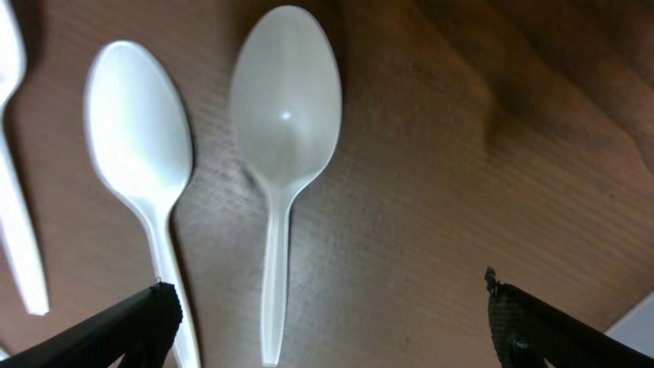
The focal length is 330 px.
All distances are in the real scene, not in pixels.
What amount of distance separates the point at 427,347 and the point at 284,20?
163 mm

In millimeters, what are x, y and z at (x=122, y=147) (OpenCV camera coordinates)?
(-76, -13, 120)

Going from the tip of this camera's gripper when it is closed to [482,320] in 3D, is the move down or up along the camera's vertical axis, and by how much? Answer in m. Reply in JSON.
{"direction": "down", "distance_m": 0.033}

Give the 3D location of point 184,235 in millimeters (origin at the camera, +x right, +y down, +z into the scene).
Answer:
(-62, 22, 141)

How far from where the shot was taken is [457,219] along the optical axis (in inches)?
5.43

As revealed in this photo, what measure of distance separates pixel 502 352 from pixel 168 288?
93 mm

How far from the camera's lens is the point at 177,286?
0.489 feet

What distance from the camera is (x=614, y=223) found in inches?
5.47

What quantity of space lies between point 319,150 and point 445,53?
2.11 inches

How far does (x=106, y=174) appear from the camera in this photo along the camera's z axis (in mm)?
125

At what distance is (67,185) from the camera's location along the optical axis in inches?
5.16

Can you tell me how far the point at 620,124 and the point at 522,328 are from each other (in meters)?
0.10

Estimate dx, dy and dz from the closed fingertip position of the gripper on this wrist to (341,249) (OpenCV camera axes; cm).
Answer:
(0.6, -0.6, 4.9)

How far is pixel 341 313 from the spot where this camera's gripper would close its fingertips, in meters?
0.07

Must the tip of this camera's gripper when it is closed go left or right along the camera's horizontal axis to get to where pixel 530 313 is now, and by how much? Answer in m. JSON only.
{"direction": "right", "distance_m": 0.047}

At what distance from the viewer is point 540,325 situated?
0.07 meters

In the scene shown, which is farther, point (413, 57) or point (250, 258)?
point (250, 258)

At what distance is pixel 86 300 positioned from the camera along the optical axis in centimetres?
15.6

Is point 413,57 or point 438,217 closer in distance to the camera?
point 413,57

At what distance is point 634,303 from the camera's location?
0.517 feet

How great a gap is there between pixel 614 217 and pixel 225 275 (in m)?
0.17

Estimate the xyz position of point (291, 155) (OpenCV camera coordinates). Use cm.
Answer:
(-1.4, -1.0, 11.9)

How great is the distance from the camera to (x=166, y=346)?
0.09m

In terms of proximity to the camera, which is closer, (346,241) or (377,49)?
(377,49)

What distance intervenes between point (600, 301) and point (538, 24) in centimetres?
13.4
